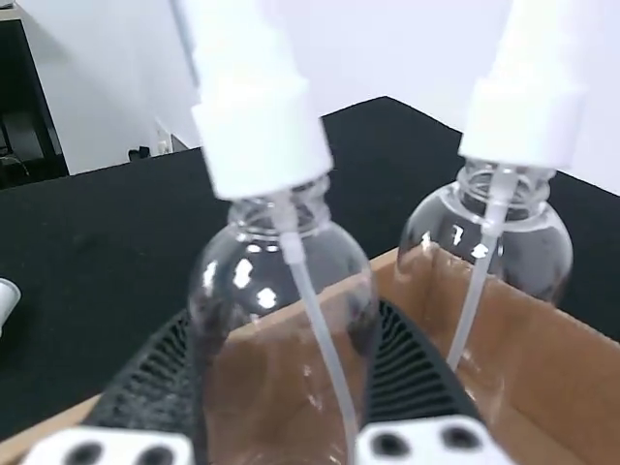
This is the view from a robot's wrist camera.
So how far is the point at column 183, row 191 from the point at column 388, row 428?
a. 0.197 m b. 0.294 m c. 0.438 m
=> a.
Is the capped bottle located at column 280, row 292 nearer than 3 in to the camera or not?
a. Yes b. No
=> b.
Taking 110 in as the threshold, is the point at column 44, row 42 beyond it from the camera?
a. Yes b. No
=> b.
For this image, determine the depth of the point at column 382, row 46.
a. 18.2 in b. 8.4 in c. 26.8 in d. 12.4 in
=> a.
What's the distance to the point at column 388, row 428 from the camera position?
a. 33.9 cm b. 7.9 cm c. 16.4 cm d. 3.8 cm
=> b.
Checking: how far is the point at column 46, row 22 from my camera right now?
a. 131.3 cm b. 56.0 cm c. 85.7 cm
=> a.
